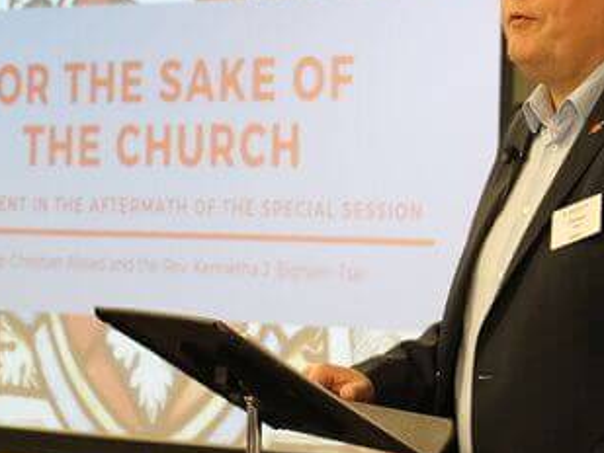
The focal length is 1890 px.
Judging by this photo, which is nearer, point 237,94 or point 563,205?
point 563,205

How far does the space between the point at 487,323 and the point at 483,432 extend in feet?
0.47

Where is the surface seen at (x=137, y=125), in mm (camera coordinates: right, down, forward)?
(-539, -332, 6279)

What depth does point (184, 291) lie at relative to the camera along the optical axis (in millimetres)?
6108

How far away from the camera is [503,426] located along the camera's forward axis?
243 cm

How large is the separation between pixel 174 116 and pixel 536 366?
154 inches

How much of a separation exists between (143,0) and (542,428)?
408 centimetres

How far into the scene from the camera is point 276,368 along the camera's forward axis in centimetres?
220

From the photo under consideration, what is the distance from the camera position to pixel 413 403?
8.70 feet

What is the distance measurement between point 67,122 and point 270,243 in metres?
0.92

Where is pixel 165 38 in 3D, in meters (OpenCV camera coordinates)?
(-0.45, -0.62, 6.22)

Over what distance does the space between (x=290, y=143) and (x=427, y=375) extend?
11.0 ft

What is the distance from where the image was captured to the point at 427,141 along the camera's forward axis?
5675 mm

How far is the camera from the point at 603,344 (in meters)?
2.36

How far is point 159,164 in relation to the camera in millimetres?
6234

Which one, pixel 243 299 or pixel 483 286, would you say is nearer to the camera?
pixel 483 286

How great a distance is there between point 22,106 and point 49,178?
0.28 metres

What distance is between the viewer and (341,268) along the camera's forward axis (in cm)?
581

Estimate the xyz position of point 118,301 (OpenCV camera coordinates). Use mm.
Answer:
(-607, 249, 6344)

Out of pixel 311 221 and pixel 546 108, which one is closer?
pixel 546 108

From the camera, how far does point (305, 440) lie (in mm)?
5798
